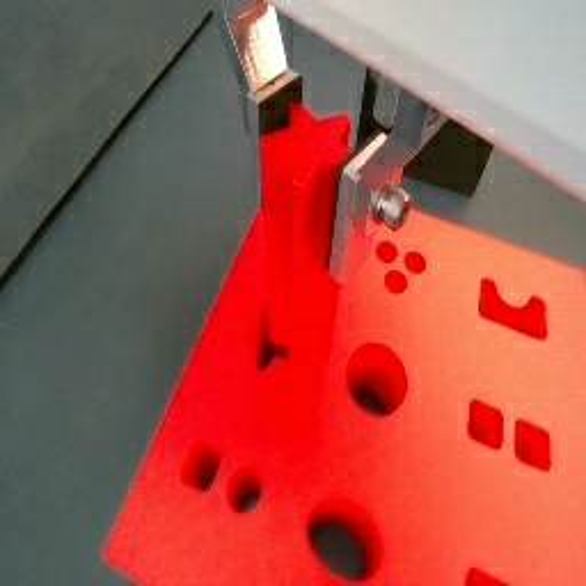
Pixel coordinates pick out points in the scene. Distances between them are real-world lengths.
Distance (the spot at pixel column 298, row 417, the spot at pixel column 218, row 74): 36.4 centimeters
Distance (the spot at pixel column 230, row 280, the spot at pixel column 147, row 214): 14.2 centimeters
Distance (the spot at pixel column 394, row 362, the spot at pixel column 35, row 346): 27.0 centimeters
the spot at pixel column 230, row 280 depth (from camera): 24.5 centimeters
